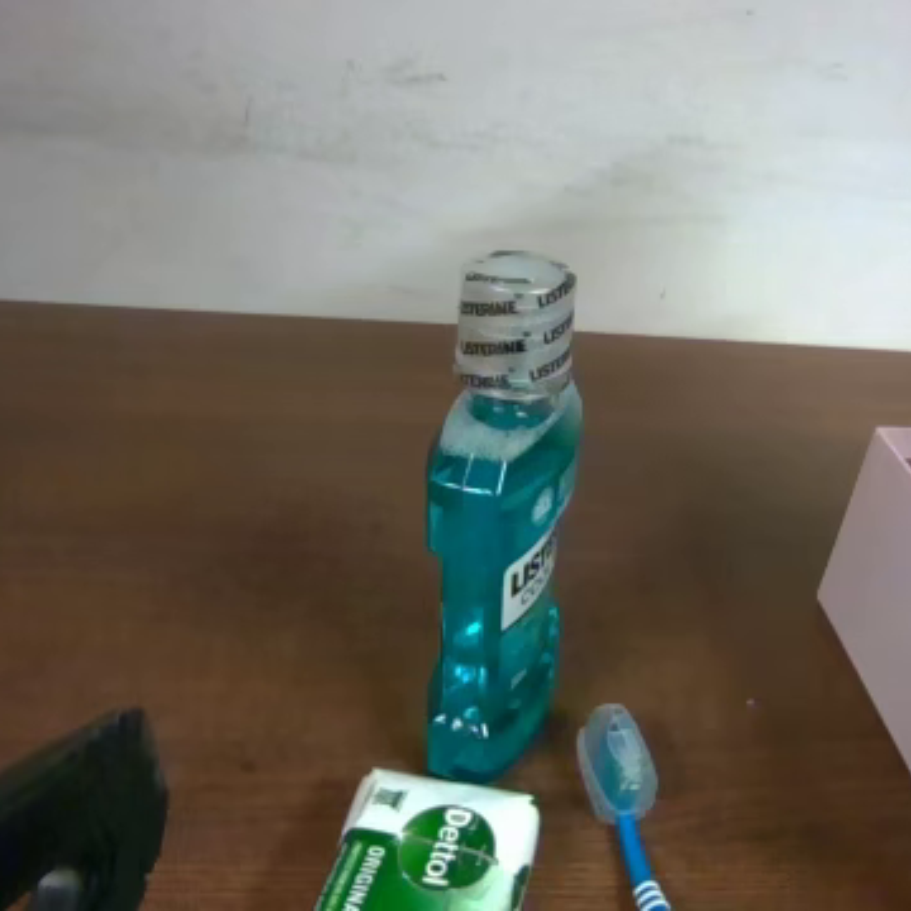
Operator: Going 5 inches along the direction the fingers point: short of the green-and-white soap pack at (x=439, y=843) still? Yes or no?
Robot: no
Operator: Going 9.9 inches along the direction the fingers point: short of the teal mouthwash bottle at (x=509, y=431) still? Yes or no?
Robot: no
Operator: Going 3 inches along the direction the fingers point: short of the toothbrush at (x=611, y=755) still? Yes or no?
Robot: yes
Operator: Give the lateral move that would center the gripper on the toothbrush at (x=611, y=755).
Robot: 0.6 inches to the right to line up with the toothbrush at (x=611, y=755).
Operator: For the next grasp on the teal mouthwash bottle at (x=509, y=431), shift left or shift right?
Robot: From what I can see, left.
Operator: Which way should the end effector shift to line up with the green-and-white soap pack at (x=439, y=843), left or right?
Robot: Left, no doubt.
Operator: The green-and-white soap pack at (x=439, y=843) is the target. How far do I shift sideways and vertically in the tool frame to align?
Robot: The sideways and vertical offset from the gripper's axis to the green-and-white soap pack at (x=439, y=843) is 1.4 inches to the left and 4.9 inches down.
